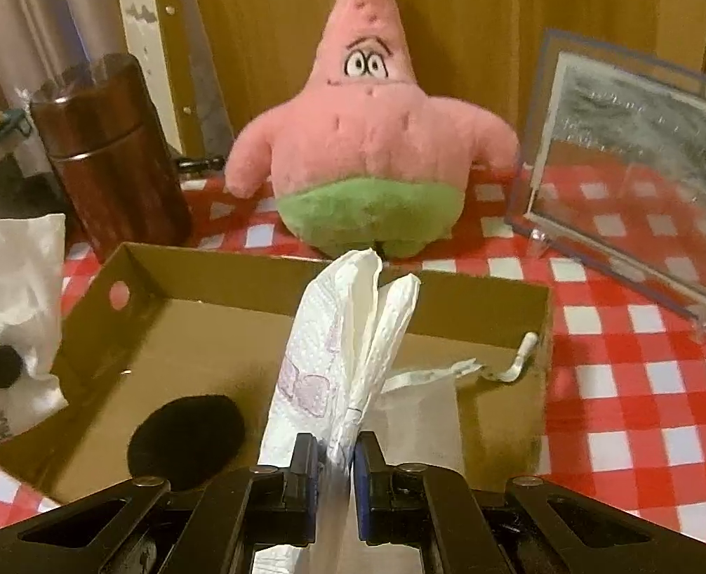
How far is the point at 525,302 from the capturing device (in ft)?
1.049

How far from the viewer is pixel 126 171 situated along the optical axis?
0.424 meters

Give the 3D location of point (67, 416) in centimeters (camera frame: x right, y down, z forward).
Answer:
(-21.4, 9.5, 34.3)

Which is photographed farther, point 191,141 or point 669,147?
point 191,141

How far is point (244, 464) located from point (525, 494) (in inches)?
10.37

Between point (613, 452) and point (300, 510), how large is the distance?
27.1cm

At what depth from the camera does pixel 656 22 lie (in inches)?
15.20

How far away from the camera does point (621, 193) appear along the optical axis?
14.08 inches

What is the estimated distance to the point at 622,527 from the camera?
0.224 feet

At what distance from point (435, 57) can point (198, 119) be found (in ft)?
2.172

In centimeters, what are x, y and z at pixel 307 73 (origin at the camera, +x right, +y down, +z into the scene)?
(-4.3, -21.0, 48.4)

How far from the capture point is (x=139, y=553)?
0.220ft

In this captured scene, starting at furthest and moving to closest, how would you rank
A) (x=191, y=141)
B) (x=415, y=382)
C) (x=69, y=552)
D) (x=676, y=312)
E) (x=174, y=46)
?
(x=191, y=141), (x=174, y=46), (x=676, y=312), (x=415, y=382), (x=69, y=552)

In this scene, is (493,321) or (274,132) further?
(274,132)

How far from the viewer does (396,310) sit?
5.71 inches

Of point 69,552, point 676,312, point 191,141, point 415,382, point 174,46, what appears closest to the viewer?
point 69,552

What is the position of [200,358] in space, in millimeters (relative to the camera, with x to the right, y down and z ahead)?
(-115, 54, 383)

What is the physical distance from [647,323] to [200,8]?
1.578 feet

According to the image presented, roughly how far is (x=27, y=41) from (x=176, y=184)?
132.5 centimetres

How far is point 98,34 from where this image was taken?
1276mm

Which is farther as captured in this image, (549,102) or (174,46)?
(174,46)

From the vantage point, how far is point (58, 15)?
1.212 m

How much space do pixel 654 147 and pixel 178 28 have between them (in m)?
0.842
